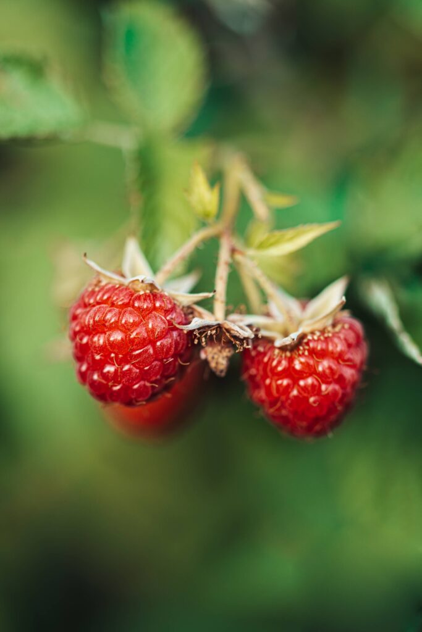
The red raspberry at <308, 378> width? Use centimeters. Approximately 1.8 centimeters.
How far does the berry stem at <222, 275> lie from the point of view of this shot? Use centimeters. About 11.1 centimeters.
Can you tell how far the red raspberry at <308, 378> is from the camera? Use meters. 0.113 meters from the camera.
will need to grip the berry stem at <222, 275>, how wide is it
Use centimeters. Somewhere near 0.2 centimeters.
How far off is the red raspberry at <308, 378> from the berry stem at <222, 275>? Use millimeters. About 19 millimeters apart.
